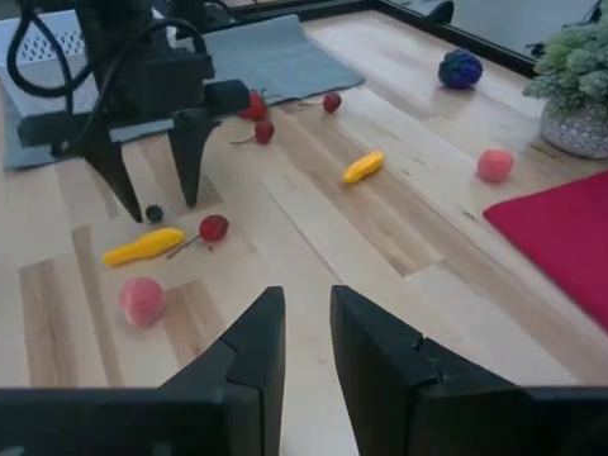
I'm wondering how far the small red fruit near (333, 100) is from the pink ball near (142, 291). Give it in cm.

33.6 centimeters

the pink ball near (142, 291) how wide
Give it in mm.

28 millimeters

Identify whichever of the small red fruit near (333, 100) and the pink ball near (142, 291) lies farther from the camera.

The small red fruit

